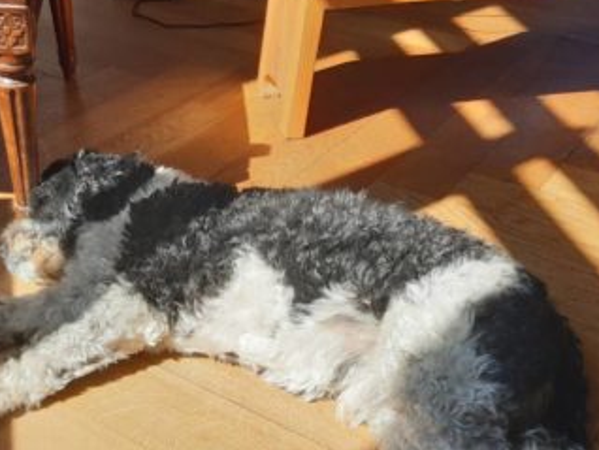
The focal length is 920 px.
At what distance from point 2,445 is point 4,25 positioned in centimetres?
60

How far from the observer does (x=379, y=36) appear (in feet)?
8.20

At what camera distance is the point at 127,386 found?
50.2 inches

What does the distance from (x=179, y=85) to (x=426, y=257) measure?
1.12 metres

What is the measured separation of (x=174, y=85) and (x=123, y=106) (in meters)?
0.16

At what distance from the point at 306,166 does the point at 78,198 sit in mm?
619

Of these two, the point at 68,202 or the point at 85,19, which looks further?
the point at 85,19

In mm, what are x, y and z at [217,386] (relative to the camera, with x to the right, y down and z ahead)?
(-115, 228, 1289)

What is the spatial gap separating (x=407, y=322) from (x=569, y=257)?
23.2 inches

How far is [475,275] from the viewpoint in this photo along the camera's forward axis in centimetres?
118

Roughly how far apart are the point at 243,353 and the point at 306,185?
1.92 ft

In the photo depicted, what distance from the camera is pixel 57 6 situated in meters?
2.01

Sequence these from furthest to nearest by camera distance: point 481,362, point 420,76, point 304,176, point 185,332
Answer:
point 420,76
point 304,176
point 185,332
point 481,362

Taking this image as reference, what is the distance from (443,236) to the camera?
1268mm

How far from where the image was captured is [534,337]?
1113 mm

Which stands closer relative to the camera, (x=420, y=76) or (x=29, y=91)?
(x=29, y=91)

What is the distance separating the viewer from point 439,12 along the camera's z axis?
2670 mm

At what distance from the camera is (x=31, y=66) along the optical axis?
138cm

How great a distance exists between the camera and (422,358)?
1.12 meters

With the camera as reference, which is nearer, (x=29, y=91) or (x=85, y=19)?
(x=29, y=91)

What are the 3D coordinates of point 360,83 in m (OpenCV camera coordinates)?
(0.14, -0.33, 2.24)

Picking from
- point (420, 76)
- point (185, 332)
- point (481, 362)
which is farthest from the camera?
point (420, 76)

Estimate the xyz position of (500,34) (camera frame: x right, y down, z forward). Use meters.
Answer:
(0.53, -0.50, 2.54)
